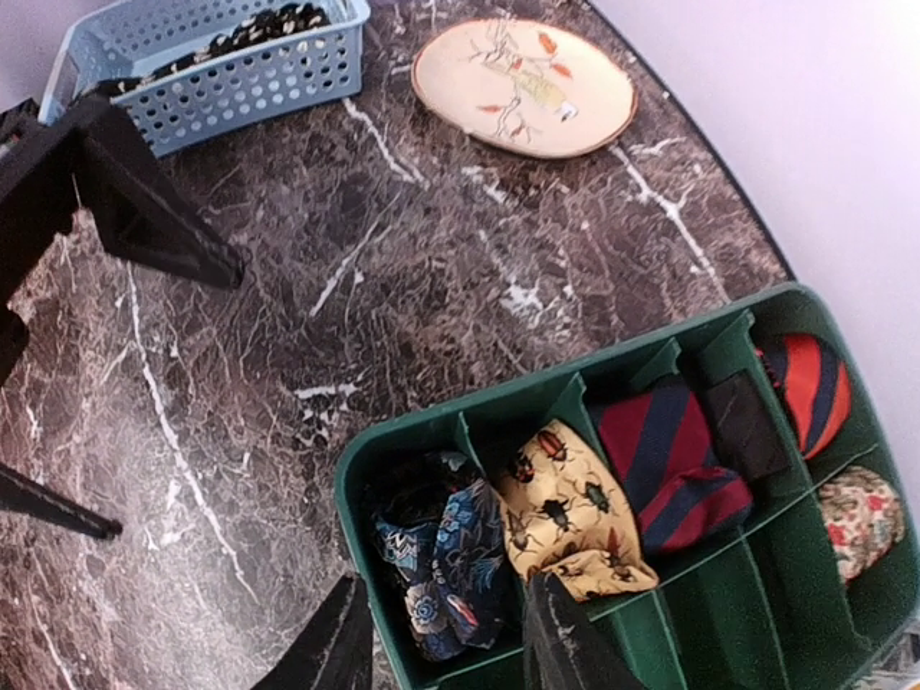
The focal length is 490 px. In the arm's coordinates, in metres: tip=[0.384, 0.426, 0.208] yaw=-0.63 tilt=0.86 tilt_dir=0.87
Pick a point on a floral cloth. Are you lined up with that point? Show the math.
Floral cloth: at (439, 523)
Spot straight below the gripper: (430, 573)
Error right in the image ≈ 0.003 m
Error up in the image ≈ 0.020 m
Image right, in the arm's axes = (cos(yaw), sin(yaw)) = (cos(-0.63), sin(-0.63)) = (0.808, -0.589)
Image up, in the arm's axes = (-sin(yaw), cos(yaw)) = (0.589, 0.808)
Move = error right * image right + error up * image up = 0.003 * (0.808, -0.589) + 0.020 * (0.589, 0.808) = (0.014, 0.014) m
Target = tip + move = (0.384, 0.426) + (0.014, 0.014) = (0.398, 0.440) m
Length of the move = sqrt(0.014^2 + 0.014^2) = 0.01980 m
Lined up (within 0.02 m)? 0.01980 < 0.02, so yes
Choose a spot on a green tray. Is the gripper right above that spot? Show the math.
Green tray: at (752, 611)
Spot straight below the gripper: (430, 573)
Error right in the image ≈ 0.175 m
Error up in the image ≈ -0.040 m
Image right, in the arm's axes = (cos(yaw), sin(yaw)) = (cos(-0.63), sin(-0.63)) = (0.808, -0.589)
Image up, in the arm's axes = (-sin(yaw), cos(yaw)) = (0.589, 0.808)
Move = error right * image right + error up * image up = 0.175 * (0.808, -0.589) + (-0.040) * (0.589, 0.808) = (0.118, -0.135) m
Target = tip + move = (0.384, 0.426) + (0.118, -0.135) = (0.502, 0.291) m
Length of the move = sqrt(0.118^2 + (-0.135)^2) = 0.179 m
Lined up (within 0.02 m)? 0.179 >= 0.02, so no
